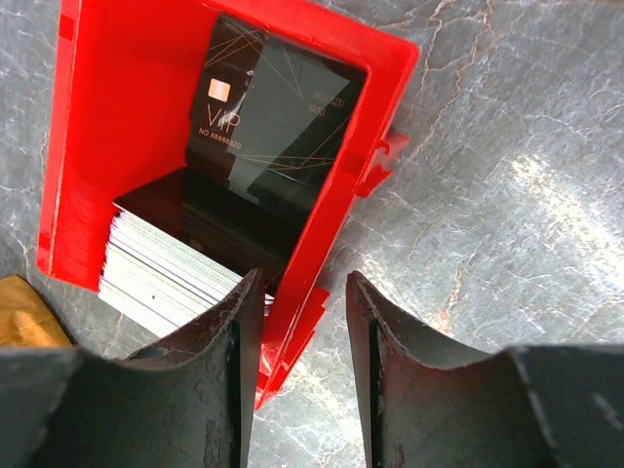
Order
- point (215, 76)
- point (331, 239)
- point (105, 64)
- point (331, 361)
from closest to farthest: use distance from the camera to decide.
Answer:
point (331, 239) → point (105, 64) → point (215, 76) → point (331, 361)

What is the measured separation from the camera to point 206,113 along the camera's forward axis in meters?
0.196

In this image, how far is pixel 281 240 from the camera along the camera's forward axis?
0.188m

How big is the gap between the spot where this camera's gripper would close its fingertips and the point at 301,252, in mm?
25

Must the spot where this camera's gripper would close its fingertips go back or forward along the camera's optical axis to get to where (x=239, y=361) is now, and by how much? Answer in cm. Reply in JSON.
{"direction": "back", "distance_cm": 5.7}

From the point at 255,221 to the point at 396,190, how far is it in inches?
2.83

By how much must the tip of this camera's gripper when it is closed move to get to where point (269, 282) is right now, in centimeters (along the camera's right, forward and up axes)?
(-1.5, 1.4, -0.2)

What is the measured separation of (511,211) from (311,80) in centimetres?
10.8

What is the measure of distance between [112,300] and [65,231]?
0.149ft

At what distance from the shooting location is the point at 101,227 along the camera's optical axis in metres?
0.186

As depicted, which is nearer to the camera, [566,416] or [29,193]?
[566,416]

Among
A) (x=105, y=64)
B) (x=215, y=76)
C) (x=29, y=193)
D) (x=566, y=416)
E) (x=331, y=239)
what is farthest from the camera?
(x=29, y=193)

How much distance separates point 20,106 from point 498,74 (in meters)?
0.296

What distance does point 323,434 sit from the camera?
0.804 feet

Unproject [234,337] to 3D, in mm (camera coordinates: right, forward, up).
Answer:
(-17, 88, -24)

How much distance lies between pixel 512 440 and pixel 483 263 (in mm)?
159

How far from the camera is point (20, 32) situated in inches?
9.53

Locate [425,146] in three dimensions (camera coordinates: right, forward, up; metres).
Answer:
(0.054, 0.177, 0.041)

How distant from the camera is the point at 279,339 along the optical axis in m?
0.141

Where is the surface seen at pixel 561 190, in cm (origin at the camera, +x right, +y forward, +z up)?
(10.8, 16.3, 1.9)

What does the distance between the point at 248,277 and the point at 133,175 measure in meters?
0.092

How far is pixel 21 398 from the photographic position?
0.032m

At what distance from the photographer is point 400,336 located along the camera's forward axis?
0.085 m

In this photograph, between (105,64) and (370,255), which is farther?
(370,255)

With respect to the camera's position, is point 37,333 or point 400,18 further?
point 37,333

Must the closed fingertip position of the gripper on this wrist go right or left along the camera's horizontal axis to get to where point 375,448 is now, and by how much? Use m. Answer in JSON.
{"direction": "right", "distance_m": 0.018}

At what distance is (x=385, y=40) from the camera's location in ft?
0.329
